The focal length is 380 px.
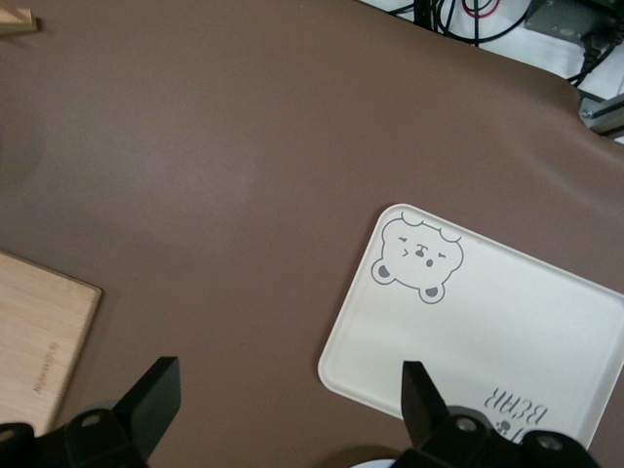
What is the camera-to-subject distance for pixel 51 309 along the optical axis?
48.8cm

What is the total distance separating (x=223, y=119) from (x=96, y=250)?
24.4 centimetres

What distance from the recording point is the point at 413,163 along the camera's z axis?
1.659ft

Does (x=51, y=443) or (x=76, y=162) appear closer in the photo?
(x=51, y=443)

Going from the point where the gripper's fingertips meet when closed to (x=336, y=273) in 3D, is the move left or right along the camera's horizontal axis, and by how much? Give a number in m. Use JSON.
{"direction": "right", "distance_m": 0.039}

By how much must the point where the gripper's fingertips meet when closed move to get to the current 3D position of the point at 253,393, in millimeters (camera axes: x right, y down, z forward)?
(-73, 145, 339)

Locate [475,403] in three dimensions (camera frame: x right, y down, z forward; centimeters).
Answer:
(21.5, 22.1, 50.3)

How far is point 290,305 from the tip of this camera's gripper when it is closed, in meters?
0.34

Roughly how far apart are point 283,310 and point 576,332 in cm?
39.7

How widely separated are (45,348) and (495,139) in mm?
657

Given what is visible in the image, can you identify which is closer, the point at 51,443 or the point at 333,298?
the point at 51,443

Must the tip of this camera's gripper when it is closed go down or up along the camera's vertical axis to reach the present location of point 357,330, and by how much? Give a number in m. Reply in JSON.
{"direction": "down", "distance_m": 0.060}

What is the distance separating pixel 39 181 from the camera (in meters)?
0.50

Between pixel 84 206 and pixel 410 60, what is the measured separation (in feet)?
1.57

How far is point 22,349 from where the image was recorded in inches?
19.25

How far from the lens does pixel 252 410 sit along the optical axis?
0.50 metres

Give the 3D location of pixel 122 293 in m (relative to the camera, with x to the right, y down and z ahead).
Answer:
(-0.257, 0.074, 0.502)

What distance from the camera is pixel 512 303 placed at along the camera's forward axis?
50.4 centimetres

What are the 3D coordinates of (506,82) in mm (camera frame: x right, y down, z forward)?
(258, -210, 506)

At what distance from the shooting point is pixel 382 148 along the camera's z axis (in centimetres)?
50.5

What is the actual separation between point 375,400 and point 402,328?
10.2 cm

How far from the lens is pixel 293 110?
50.3 centimetres

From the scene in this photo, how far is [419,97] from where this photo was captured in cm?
50.5

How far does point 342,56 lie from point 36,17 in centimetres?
41.0
